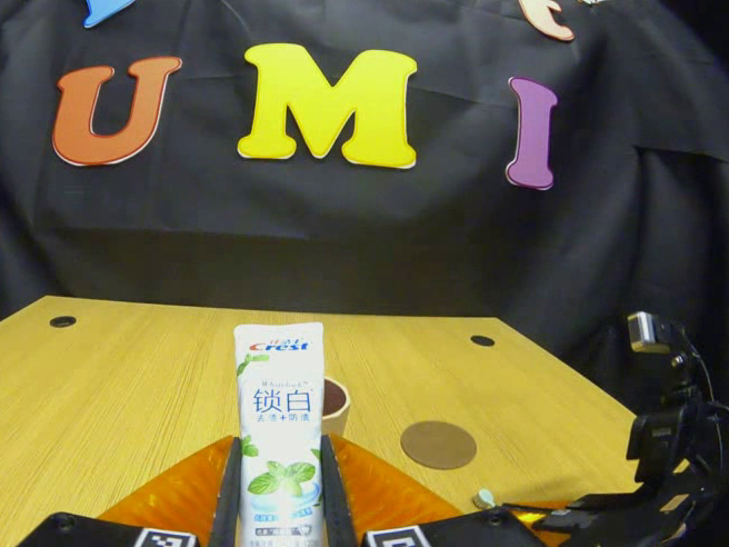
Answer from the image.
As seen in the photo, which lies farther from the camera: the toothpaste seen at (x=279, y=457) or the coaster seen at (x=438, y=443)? The coaster, it's more distant.
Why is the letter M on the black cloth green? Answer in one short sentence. The letter M is yellow, not green.
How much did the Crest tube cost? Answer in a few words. Can't tell from the photo.
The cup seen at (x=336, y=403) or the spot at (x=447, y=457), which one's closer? It looks like the cup seen at (x=336, y=403) is nearer.
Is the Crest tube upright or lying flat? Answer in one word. Upright
